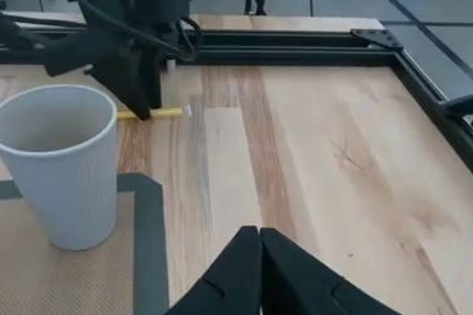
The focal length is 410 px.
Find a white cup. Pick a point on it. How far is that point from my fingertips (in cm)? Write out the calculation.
Where the fingertips would meet: pixel (260, 242), depth: about 10.9 cm
White cup: pixel (50, 128), depth: about 30.0 cm
Forward = object depth - fingertip depth = 30.0 - 10.9 = 19.1 cm
Right of the fingertips: about -13.4 cm
Down from the fingertips: about -5.1 cm
Distance = sqrt(forward^2 + right^2 + down^2) = sqrt(19.1^2 + (-13.4)^2 + (-5.1)^2) = 23.9 cm
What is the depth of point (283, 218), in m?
0.354
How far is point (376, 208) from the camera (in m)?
0.367
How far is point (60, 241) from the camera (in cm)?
31.2
